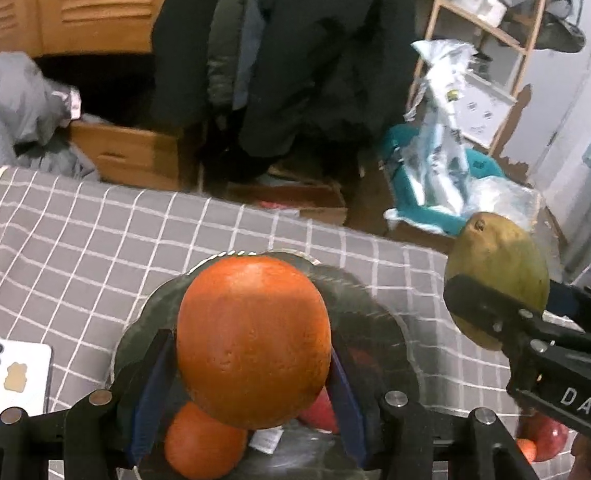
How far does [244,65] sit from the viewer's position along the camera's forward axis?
46.2cm

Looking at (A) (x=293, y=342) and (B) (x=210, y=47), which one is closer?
(A) (x=293, y=342)

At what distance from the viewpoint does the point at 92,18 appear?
1.482 ft

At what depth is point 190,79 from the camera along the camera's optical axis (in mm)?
490

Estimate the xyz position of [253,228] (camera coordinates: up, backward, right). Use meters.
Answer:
(0.012, -0.350, -0.046)

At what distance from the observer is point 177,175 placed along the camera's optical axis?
2.481 feet

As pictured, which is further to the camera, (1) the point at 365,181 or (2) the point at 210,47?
(1) the point at 365,181

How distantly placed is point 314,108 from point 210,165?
1.159ft

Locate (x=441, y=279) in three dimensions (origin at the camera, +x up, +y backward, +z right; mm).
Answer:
(-46, -365, 182)

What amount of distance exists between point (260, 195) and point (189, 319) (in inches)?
27.10

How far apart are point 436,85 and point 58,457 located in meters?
0.585

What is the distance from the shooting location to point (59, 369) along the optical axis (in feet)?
0.702

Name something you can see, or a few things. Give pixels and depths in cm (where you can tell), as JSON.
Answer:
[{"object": "small orange fruit", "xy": [527, 449]}, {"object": "grey checked tablecloth", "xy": [66, 235], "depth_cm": 29.4}, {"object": "white phone", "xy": [12, 386], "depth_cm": 17.4}, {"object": "red fruit", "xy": [319, 415], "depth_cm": 21.0}, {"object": "mango", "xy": [504, 277]}]

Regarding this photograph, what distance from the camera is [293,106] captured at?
50.2cm

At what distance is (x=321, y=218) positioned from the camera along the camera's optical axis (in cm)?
74.1

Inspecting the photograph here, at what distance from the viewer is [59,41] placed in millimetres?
477

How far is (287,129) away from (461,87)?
0.398m

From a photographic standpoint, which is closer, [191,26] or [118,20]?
[191,26]
